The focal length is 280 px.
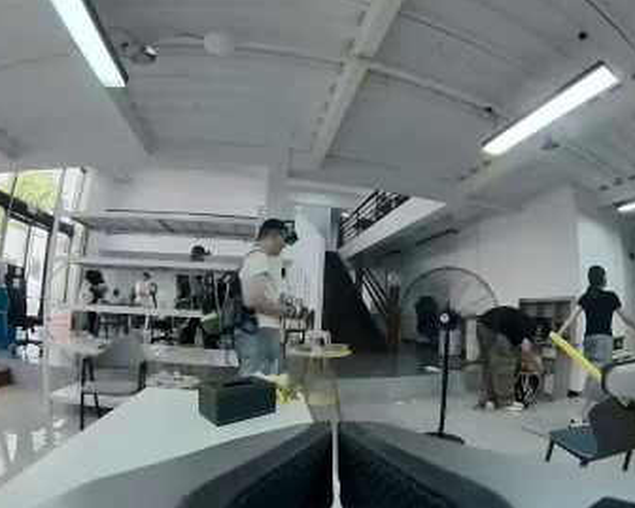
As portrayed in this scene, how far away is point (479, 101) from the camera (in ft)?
6.395

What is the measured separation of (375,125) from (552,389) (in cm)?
362.3

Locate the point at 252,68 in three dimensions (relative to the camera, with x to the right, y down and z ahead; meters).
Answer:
(-0.505, -1.426, 2.010)

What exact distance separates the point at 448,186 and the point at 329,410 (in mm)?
3112

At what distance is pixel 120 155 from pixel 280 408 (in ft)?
10.985

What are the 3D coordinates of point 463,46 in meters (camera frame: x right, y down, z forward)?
(0.948, -1.425, 1.585)

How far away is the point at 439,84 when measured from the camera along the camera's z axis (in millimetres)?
1776

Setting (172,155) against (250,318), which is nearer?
(250,318)

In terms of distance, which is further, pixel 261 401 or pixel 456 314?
pixel 456 314

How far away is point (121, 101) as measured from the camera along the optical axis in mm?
2095

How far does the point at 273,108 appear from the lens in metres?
2.492

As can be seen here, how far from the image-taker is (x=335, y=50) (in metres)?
1.704

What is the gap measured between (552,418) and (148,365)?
12.327 ft

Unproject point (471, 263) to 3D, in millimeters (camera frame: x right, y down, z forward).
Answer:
(2673, 124, 4563)

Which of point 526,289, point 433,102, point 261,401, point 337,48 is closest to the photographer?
point 261,401

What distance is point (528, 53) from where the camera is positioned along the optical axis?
1.499 meters

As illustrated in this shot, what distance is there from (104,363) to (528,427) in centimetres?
366.2

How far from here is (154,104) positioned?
233.7cm

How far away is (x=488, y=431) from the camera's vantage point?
1.974 m

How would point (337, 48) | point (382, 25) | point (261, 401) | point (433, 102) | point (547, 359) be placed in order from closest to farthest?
point (261, 401) < point (382, 25) < point (337, 48) < point (433, 102) < point (547, 359)

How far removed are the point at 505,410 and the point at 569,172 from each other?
3012 mm

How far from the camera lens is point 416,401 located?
2.955 meters

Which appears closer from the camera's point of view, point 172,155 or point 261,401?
point 261,401
